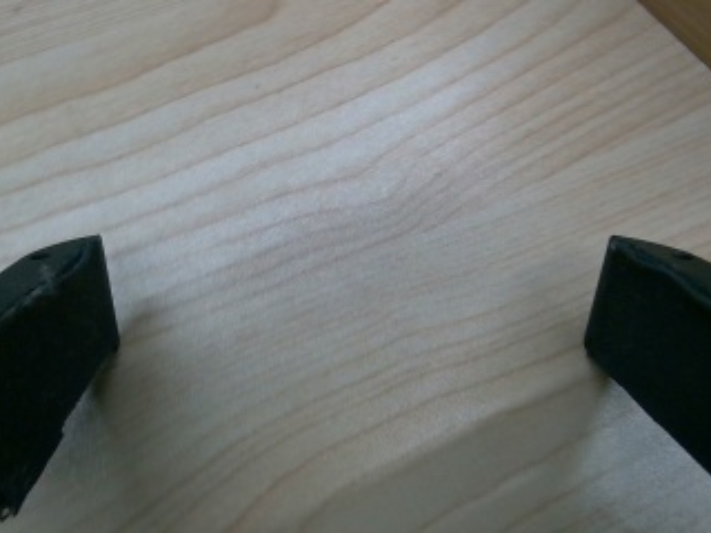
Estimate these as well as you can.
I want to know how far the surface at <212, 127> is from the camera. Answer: about 112 millimetres
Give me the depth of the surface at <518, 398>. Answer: about 93 millimetres
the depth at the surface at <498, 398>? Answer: about 93 millimetres
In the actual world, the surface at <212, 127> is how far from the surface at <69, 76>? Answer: about 40 millimetres
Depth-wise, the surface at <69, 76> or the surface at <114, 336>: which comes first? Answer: the surface at <114, 336>
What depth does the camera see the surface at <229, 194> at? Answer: about 106 millimetres
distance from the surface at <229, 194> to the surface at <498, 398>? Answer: about 70 millimetres
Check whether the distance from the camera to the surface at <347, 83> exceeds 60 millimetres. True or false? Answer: true
